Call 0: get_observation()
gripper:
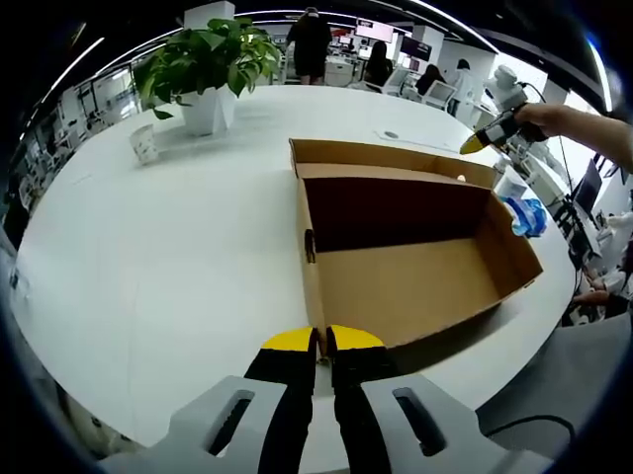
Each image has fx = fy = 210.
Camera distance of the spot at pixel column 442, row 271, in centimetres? Roughly 24.2 cm.
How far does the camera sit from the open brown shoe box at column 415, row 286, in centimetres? Roughly 22.3 cm.
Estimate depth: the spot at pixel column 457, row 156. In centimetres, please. Roughly 50.9 cm.
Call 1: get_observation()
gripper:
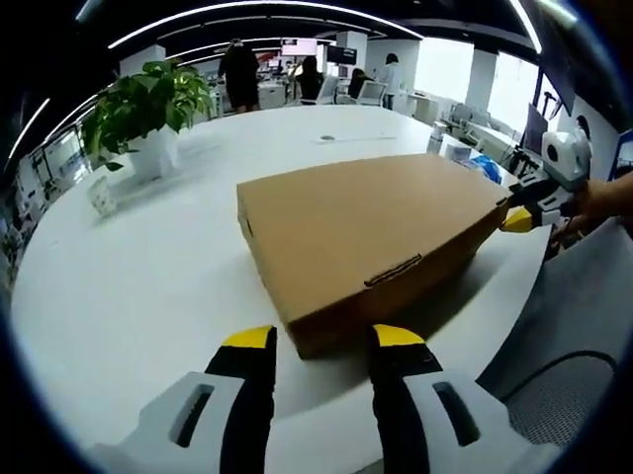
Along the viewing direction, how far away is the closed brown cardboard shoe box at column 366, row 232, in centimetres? Roughly 13.1 cm.
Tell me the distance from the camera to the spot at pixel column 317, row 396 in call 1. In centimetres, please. Roughly 14.0 cm.
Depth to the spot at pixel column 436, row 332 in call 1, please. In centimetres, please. Roughly 18.2 cm.
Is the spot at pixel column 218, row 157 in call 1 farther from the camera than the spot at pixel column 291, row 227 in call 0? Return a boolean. True
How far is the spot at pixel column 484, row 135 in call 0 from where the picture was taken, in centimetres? Roughly 24.0 cm.
